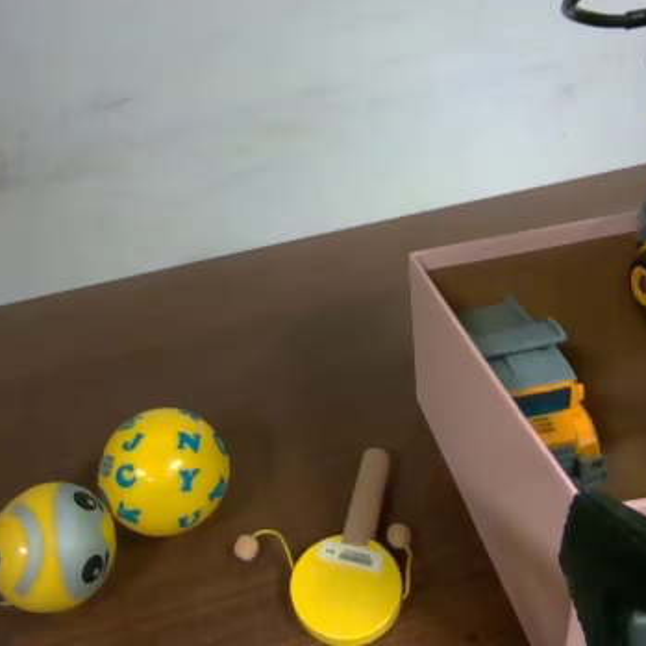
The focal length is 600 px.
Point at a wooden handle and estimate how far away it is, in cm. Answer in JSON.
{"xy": [374, 469], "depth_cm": 31.3}
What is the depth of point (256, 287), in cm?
55.0
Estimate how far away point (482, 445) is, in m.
0.255
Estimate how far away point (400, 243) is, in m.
0.586
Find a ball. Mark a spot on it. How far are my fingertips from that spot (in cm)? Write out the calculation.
Where the fingertips would meet: at (277, 527), depth ≈ 9.5 cm
Ball: at (163, 461), depth ≈ 28.1 cm
Ahead = object depth - fingertip depth = 28.1 - 9.5 = 18.6 cm
Right of the fingertips ≈ -5.5 cm
Down from the fingertips ≈ 3.5 cm
Distance = √(ahead² + right² + down²) = √(18.6² + (-5.5)² + 3.5²) = 19.7 cm
